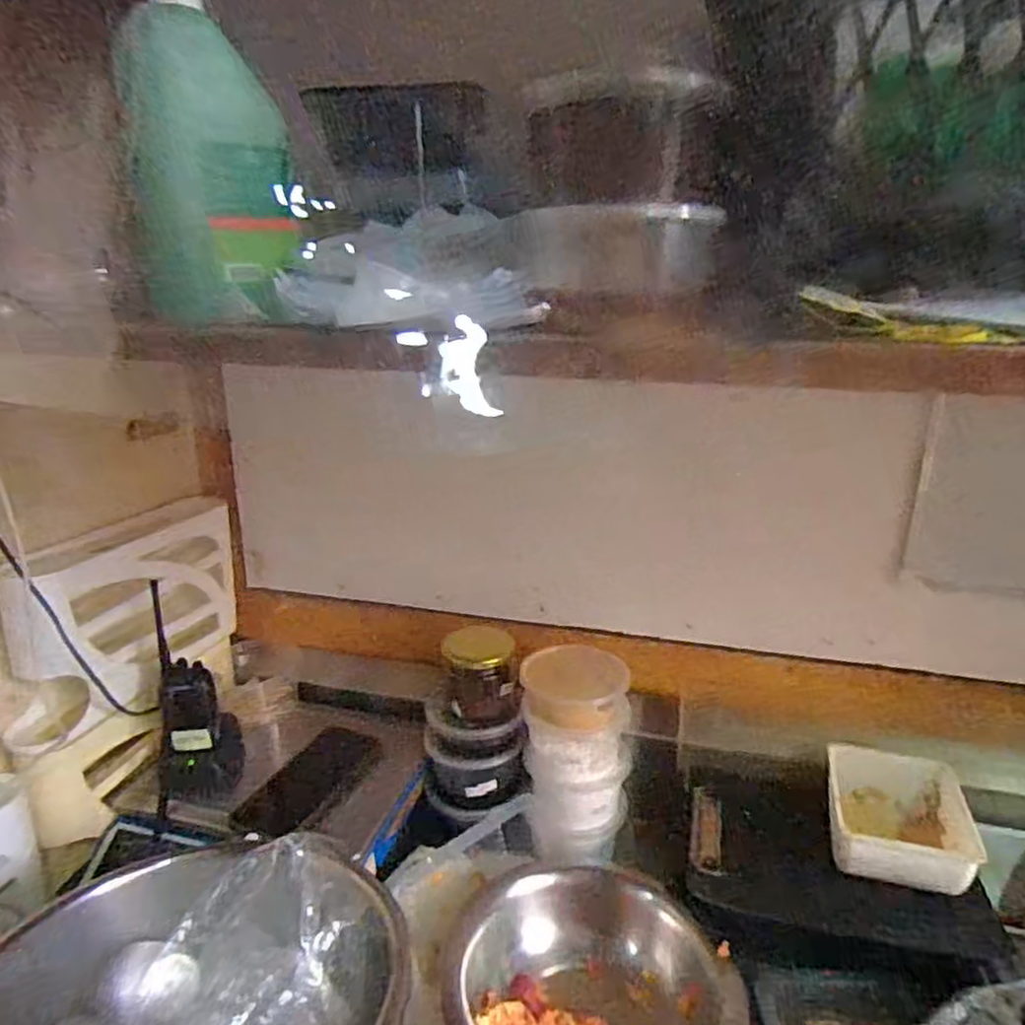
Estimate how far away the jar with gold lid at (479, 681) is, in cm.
79.8
